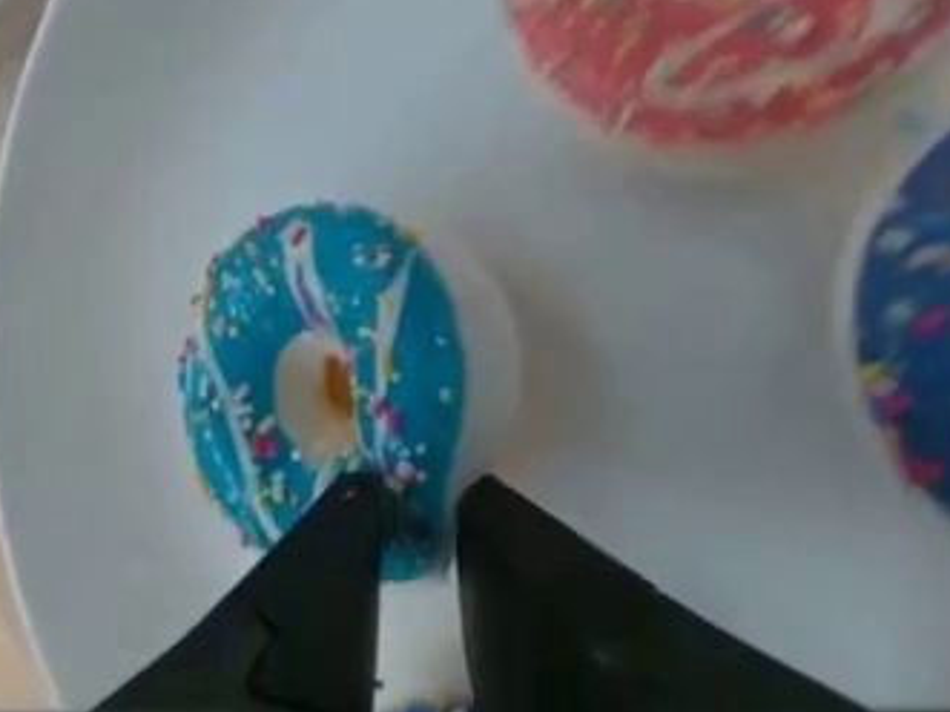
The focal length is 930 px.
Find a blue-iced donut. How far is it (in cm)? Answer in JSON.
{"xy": [351, 357], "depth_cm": 10.9}
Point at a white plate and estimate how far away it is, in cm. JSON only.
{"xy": [274, 64], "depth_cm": 12.7}
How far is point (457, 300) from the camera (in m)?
0.105
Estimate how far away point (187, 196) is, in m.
0.134
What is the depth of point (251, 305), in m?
0.116
